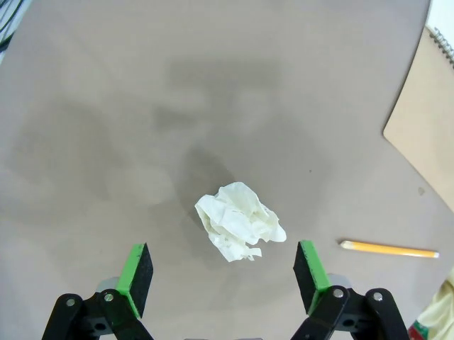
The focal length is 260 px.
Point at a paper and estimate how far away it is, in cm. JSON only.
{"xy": [235, 219], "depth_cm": 16.5}
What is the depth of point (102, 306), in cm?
8.3
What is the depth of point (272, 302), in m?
0.22
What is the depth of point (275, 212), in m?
0.20
